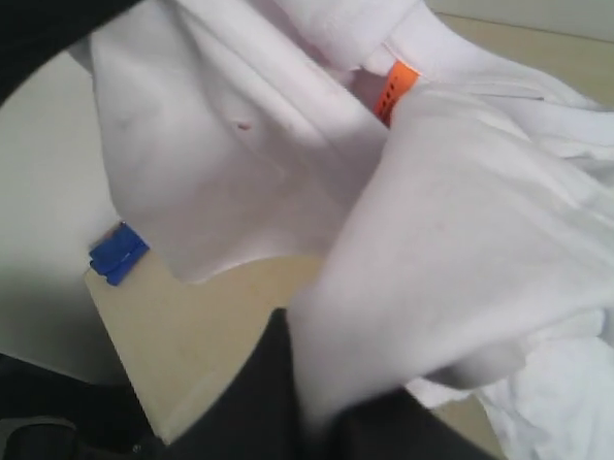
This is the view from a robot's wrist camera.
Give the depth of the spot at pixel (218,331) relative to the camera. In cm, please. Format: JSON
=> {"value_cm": 68}
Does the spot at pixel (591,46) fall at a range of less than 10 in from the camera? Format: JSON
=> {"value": false}
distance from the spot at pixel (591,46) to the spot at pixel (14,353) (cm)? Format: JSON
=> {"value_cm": 104}
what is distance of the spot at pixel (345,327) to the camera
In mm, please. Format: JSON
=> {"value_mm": 94}
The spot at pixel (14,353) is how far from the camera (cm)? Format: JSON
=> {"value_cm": 95}
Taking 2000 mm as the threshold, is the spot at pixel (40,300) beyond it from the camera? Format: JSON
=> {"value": false}
